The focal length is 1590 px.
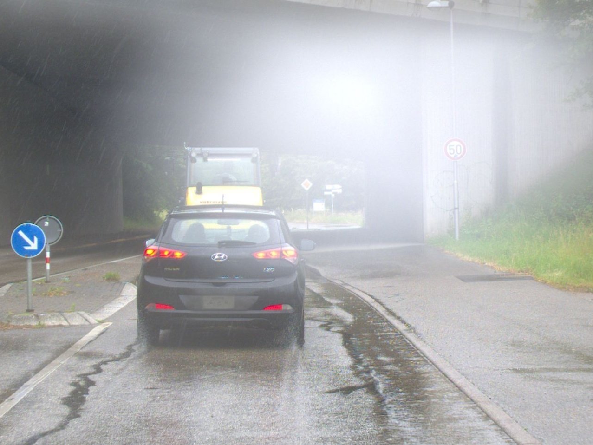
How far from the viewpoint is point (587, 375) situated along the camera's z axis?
13.0 metres

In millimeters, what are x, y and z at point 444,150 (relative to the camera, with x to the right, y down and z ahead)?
(4409, -2134, 47487)

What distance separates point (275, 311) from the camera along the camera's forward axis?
49.9ft

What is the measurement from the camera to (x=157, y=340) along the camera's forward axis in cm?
1561

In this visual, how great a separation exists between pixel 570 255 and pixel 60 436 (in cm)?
1497

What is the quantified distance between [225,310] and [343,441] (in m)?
5.61

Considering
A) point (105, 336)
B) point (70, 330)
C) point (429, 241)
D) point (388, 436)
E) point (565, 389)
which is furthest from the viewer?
point (429, 241)

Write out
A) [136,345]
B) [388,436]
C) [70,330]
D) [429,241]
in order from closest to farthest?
[388,436] < [136,345] < [70,330] < [429,241]

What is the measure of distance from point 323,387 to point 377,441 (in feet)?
9.52

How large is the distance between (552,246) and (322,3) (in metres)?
12.4

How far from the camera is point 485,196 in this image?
48.3 meters

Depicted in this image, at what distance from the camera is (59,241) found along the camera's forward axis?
1921cm

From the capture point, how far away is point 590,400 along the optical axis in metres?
11.8

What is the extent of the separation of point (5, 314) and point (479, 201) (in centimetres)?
3072

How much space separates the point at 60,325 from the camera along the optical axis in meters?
18.7

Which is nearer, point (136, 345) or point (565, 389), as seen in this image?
point (565, 389)

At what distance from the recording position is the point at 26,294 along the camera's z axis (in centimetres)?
1917

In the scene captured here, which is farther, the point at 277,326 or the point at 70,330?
the point at 70,330

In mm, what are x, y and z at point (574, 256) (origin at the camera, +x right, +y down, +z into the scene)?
(5434, 657, 31309)

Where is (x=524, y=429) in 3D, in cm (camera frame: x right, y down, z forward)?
(150, 135, 1050)

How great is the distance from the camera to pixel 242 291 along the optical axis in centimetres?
1550

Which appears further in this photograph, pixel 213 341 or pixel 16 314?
pixel 16 314

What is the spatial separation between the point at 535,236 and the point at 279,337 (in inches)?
918
